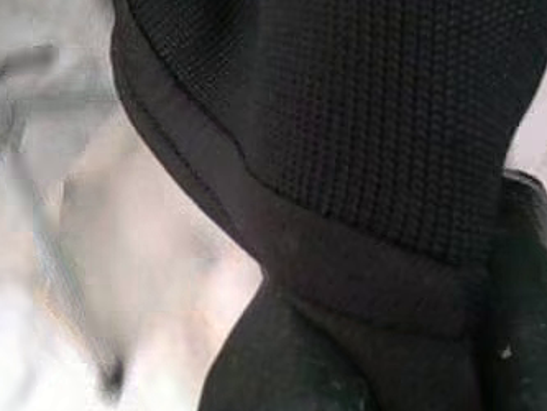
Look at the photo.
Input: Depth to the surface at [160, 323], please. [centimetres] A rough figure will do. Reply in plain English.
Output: The surface at [160, 323] has a depth from the camera of 86 centimetres.
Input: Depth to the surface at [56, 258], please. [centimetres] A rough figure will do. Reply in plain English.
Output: The surface at [56, 258] has a depth from the camera of 77 centimetres.
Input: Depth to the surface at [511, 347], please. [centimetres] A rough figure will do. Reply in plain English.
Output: The surface at [511, 347] has a depth from the camera of 6 centimetres.
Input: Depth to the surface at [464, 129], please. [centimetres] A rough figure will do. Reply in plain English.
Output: The surface at [464, 129] has a depth from the camera of 6 centimetres.
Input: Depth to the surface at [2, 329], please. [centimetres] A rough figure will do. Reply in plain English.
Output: The surface at [2, 329] has a depth from the camera of 94 centimetres.
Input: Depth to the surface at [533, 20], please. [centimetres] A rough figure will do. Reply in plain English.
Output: The surface at [533, 20] has a depth from the camera of 6 centimetres.
